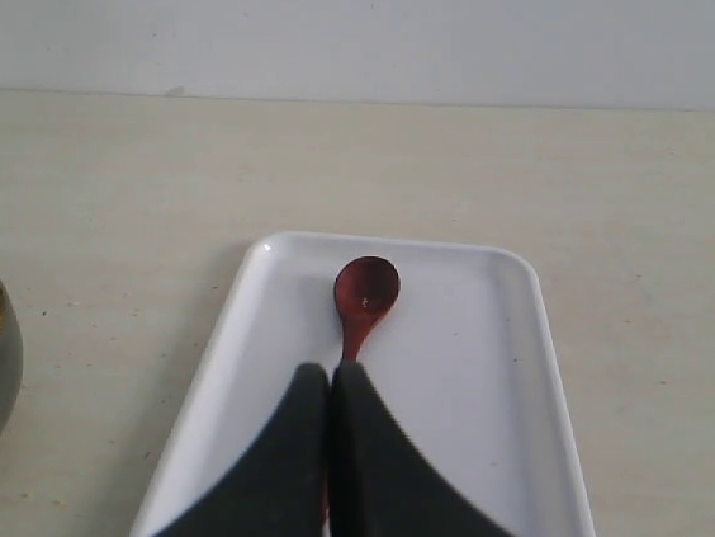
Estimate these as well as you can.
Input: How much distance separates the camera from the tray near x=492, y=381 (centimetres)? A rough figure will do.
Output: 36 centimetres
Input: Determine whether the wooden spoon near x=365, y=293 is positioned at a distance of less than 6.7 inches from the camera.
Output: No
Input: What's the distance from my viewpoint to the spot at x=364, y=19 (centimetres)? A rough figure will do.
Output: 60 centimetres
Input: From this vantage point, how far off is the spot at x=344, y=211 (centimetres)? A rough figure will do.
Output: 48 centimetres
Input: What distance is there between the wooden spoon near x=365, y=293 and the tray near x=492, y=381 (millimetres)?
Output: 91 millimetres
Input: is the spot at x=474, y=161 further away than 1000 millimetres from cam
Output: No
